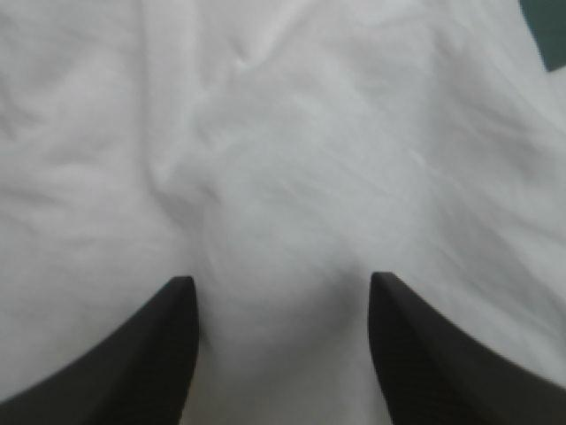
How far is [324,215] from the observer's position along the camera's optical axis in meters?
0.134

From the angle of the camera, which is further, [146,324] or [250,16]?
[250,16]

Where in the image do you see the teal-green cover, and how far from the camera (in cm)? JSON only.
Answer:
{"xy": [550, 36], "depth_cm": 14.3}

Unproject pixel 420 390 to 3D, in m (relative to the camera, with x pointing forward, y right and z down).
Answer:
(0.082, 0.026, 0.037)

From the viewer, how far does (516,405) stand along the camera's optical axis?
0.200 ft

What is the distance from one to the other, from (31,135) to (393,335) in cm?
12.4

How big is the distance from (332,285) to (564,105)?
0.098 m

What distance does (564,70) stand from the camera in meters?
0.146

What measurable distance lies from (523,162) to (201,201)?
4.07 inches

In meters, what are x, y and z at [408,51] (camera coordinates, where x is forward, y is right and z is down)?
(0.140, 0.041, -0.044)

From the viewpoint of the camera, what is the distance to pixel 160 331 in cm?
8.9

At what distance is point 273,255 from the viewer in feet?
0.434

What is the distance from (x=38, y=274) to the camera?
5.65 inches

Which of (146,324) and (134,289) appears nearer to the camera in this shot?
(146,324)

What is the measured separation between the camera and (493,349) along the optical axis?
0.479 feet

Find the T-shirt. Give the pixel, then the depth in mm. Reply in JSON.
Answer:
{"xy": [284, 133], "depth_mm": 135}

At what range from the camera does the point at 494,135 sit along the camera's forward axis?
0.145m

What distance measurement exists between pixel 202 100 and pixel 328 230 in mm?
57
